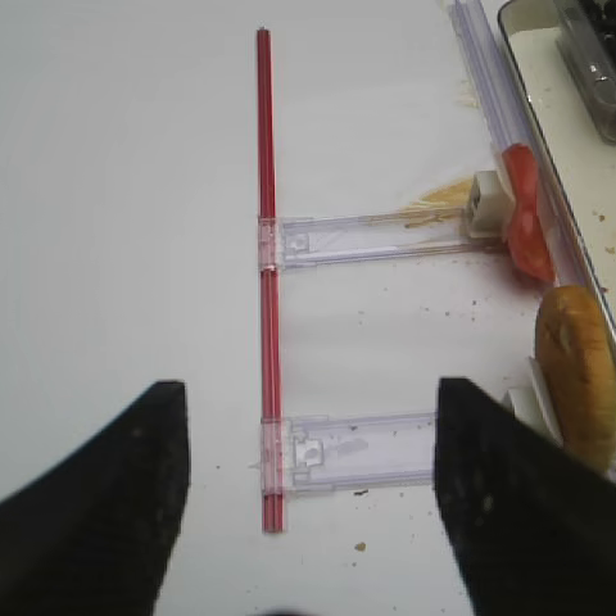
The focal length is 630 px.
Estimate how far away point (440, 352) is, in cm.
33.6
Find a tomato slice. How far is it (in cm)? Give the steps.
Pixel: (525, 236)
Edge pixels: (513, 146), (533, 276)
Size in pixels = √((533 − 513)² + (276 − 146)²) = 132 px
Physical size ≈ 7.4 cm
Depth = focal length × physical size / size in pixels = 630 × 7.4 / 132 = 35.3 cm
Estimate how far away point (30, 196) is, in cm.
40.6
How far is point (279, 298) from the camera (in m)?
0.36
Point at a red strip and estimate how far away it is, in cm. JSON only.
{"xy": [271, 368], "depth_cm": 33.4}
